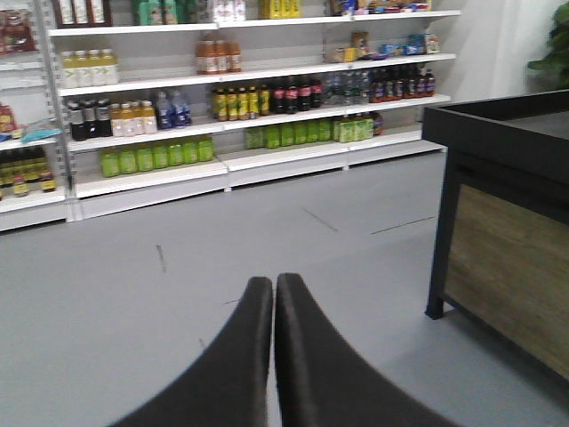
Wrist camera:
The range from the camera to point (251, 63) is 10 ft.
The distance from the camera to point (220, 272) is 6 ft.
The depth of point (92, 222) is 8 ft.
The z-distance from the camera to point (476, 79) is 11 ft.
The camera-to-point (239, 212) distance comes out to 8 ft.
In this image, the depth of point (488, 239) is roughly 4 ft.
